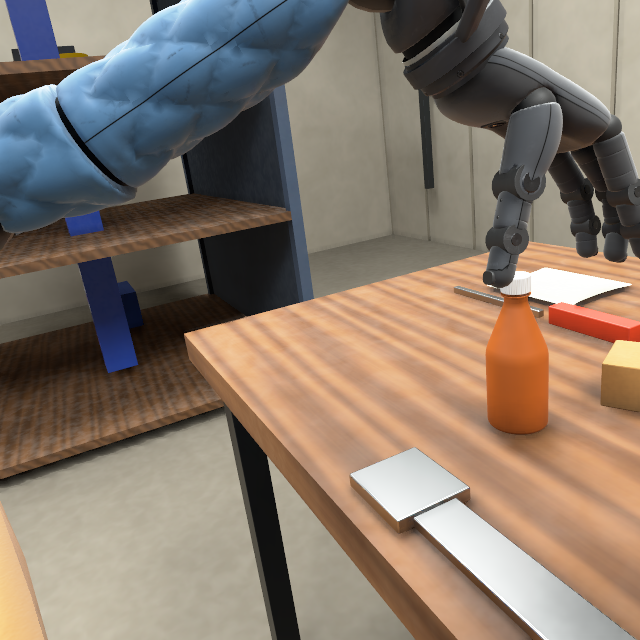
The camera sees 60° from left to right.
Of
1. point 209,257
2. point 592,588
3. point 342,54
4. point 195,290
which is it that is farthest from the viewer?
point 342,54

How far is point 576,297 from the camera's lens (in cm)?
88.3

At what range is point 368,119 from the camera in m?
5.210

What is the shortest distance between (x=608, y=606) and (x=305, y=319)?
68.8 cm

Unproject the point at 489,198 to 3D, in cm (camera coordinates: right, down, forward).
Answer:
(131.2, -94.1, 429.4)

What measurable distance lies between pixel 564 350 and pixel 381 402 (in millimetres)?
265

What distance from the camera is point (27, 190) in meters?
0.309

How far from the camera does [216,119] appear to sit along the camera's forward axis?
0.323 metres

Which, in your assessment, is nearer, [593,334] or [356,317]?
[593,334]

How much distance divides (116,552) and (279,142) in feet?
5.108

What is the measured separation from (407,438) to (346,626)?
3.039ft

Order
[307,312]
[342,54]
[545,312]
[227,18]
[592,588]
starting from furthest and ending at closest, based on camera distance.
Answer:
[342,54] > [307,312] > [545,312] > [592,588] > [227,18]

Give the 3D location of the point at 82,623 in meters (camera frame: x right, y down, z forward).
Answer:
(-0.600, 0.766, 1.400)

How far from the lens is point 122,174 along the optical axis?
32.3cm

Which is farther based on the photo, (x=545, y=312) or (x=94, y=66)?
(x=545, y=312)

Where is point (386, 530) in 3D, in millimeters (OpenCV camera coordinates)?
(54, 172, 453)

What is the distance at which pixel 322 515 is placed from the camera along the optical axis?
1.764ft

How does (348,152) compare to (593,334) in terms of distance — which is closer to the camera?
(593,334)

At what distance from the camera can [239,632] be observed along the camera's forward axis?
131.4cm

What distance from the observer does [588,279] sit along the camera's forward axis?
0.950 meters

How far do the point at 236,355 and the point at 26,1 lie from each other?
2.071 m

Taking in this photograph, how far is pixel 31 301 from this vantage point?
430.3cm

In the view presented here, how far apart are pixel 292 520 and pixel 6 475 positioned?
1114 mm
